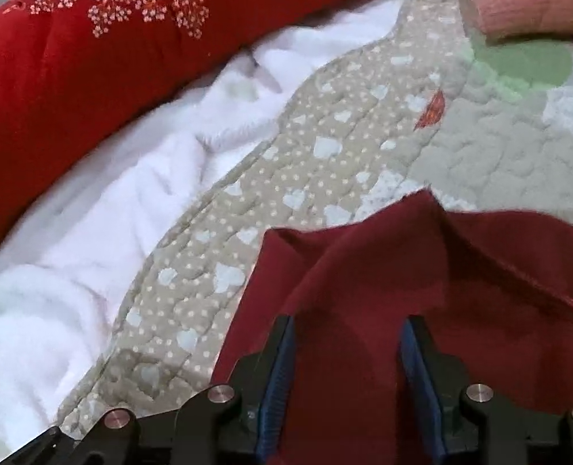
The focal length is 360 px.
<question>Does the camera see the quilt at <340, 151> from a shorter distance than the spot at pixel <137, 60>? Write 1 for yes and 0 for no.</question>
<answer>1</answer>
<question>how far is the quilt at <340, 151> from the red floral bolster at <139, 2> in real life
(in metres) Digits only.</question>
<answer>0.205</answer>
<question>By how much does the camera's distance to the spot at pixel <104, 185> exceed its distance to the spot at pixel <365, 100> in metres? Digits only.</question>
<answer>0.058</answer>
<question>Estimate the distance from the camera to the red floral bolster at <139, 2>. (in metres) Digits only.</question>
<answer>0.222</answer>
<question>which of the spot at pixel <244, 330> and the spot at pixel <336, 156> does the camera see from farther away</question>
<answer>spot at pixel <336, 156></answer>
